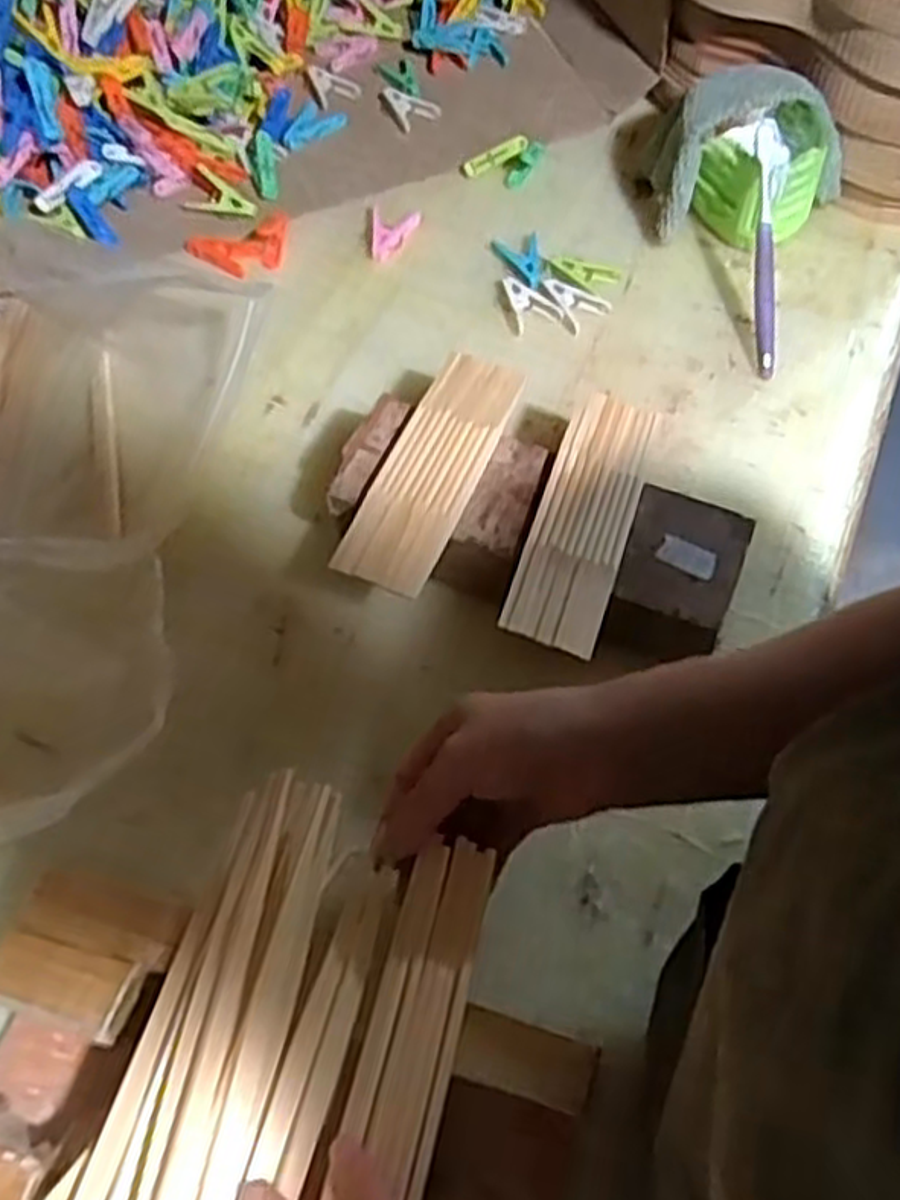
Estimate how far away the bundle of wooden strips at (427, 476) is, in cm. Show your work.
Endpoints: (490, 362), (371, 584)
Actual size ≈ 15.1 cm
Size in pixels = √((490 - 371)² + (584 - 362)²) = 252 px
Focal length ≈ 1010 px
Distance from the camera = focal length · actual size / size in pixels = 1010 · 15.1 / 252 = 60.5 cm
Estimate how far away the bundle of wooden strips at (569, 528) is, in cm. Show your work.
Endpoints: (625, 401), (543, 646)
Actual size ≈ 15.0 cm
Size in pixels = √((625 - 543)² + (646 - 401)²) = 258 px
Distance from the camera = focal length · actual size / size in pixels = 1010 · 15.0 / 258 = 58.7 cm
